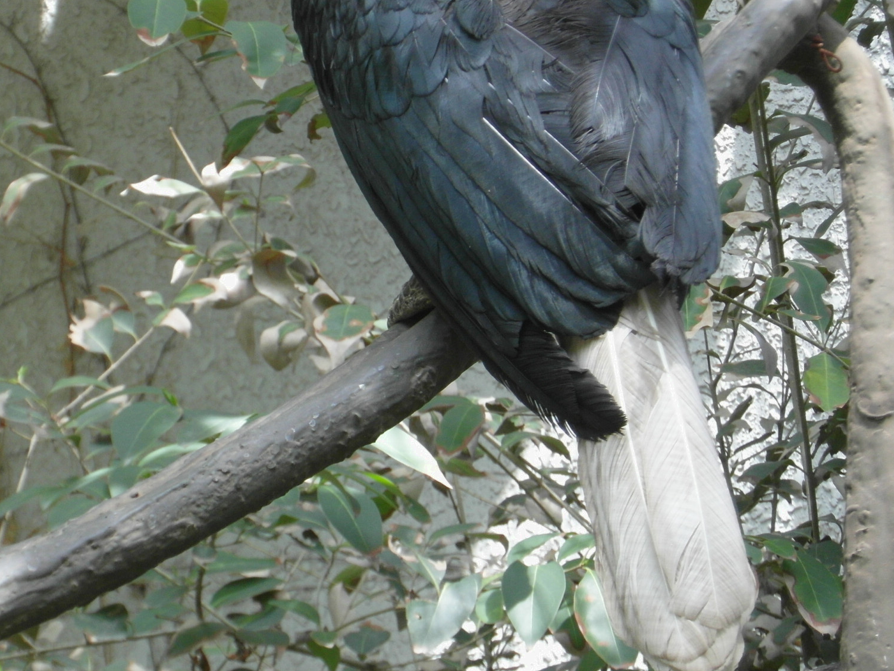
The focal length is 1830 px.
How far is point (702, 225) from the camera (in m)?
1.022
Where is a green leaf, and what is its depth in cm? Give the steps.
Position in the image: (600, 624)
Edge pixels: (580, 581), (620, 668)
Apparent size = sqrt((620 - 580)^2 + (668 - 581)^2) = 96 px
Physical size: about 5.8 cm
Distance from the camera = focal length * physical size / apparent size = 1830 * 5.8 / 96 = 110.6 cm
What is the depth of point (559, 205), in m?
1.022
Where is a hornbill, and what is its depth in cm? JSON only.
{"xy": [486, 68], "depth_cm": 108.1}
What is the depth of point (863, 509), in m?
0.982
